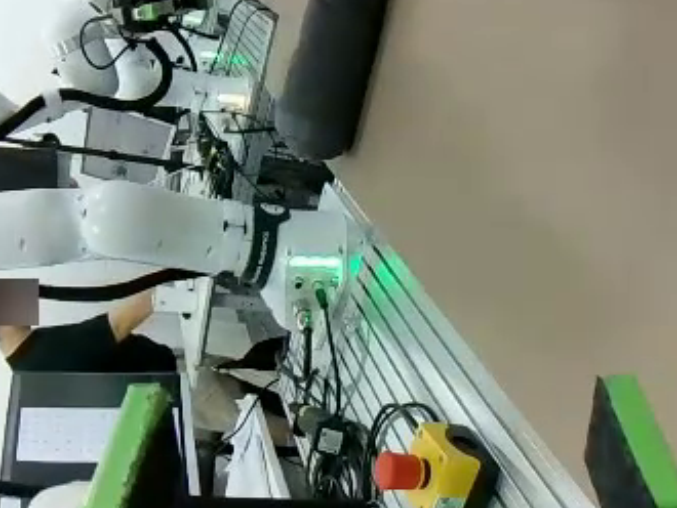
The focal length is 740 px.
Of point (618, 11) and point (249, 132), the one nearer the lens is point (618, 11).
Point (618, 11) and point (368, 234) sit about 693 millimeters from each other.
The z-distance from the camera to point (598, 101) is 376 millimeters.
The range from the camera to point (368, 234) is 1040 millimeters.
The distance between the camera and point (117, 5) comes out to 1085 millimeters.
Seen from the camera, point (493, 95) lies at a depth of 486 millimeters.
From point (117, 5) to point (249, 132) it is 1055 millimeters.
